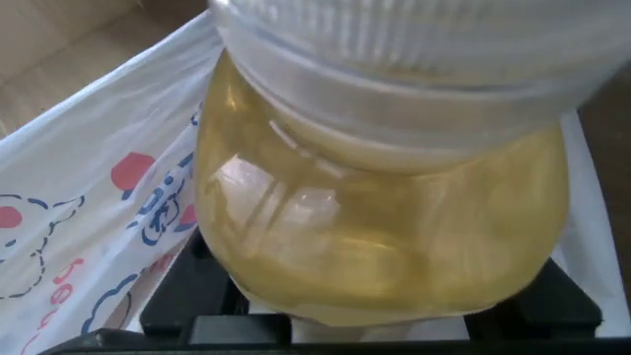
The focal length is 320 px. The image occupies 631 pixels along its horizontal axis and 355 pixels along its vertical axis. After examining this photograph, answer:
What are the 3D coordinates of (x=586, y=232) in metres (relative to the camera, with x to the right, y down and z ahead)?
(0.139, 0.029, 0.164)

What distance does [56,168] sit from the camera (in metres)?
0.154

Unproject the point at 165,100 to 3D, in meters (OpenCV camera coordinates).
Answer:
(-0.080, -0.041, 0.171)

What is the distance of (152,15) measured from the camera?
377mm

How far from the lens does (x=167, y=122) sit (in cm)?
17.8

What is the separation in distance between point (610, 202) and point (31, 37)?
0.535 metres

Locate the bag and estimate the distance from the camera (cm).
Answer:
(108, 197), 17.0 cm

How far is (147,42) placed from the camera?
341 millimetres

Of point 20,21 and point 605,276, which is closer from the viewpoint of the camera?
point 605,276

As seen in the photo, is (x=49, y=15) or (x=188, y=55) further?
(x=49, y=15)

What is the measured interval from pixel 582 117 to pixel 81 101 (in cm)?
28.7

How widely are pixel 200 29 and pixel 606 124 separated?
24.9 centimetres

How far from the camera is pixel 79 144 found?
0.156 metres

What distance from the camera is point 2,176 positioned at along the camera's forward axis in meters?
0.140

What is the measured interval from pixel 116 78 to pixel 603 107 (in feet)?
0.944

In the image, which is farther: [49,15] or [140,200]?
[49,15]

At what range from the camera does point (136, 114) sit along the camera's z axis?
0.167 meters

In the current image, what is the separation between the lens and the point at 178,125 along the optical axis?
18.2 cm

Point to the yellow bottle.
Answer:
(384, 227)
